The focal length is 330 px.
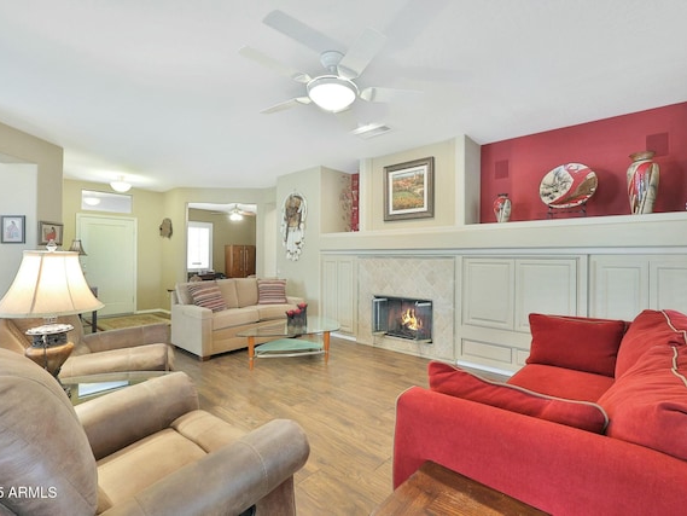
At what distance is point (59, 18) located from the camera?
6.59ft

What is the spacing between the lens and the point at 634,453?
2.36 ft

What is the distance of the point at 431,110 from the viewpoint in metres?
3.19

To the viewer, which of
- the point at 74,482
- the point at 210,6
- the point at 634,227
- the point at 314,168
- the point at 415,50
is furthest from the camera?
the point at 314,168

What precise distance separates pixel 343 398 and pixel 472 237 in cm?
216

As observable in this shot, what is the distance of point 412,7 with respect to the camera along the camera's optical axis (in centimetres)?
186

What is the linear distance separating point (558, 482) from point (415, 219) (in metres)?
3.75

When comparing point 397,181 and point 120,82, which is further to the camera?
point 397,181

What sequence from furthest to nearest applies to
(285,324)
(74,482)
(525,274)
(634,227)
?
1. (285,324)
2. (525,274)
3. (634,227)
4. (74,482)

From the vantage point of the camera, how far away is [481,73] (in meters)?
2.50

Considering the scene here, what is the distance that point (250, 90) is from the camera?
2.80 meters

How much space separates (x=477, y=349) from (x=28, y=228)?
18.0ft

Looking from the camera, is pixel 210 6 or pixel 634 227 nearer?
pixel 210 6

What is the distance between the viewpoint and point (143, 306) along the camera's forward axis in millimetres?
7100

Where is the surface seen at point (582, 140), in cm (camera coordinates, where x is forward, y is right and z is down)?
(341, 252, -123)

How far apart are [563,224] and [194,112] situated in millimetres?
3699

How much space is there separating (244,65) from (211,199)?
193 inches

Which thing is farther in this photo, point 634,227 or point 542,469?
point 634,227

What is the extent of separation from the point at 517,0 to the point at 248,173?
470 cm

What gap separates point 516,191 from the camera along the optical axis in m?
3.88

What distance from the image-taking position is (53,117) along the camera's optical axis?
11.5ft

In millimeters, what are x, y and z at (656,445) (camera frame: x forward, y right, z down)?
(718, 701, 419)

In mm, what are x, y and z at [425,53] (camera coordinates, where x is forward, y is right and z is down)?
(2262, 566, -1400)
